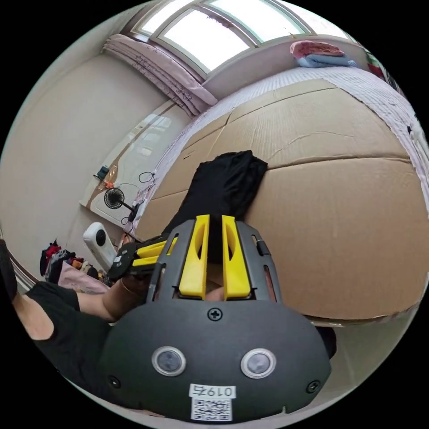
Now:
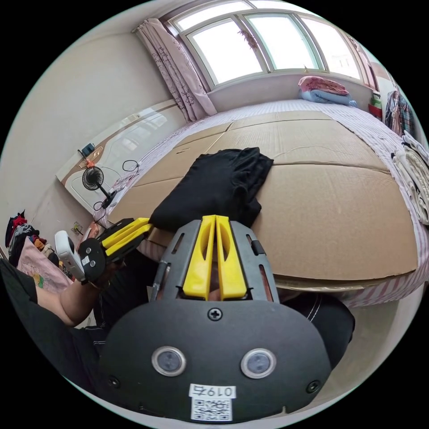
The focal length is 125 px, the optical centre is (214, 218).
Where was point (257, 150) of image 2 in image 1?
[248, 155]
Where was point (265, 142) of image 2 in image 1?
[262, 135]
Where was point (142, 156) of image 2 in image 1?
[157, 163]
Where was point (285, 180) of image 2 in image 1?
[278, 191]
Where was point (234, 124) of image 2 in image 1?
[234, 114]
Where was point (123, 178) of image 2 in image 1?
[142, 190]
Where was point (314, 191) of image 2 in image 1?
[309, 205]
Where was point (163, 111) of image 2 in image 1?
[165, 113]
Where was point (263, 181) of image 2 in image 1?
[254, 196]
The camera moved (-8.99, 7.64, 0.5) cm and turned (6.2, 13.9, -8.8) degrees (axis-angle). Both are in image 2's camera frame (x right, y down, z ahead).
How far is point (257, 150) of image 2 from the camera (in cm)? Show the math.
Same point in image 1: (248, 155)
Lens distortion: too large to triangulate
Depth ≈ 32.2 cm
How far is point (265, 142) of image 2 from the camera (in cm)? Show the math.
Same point in image 1: (262, 135)
Lens distortion: too large to triangulate
Depth ≈ 41.3 cm
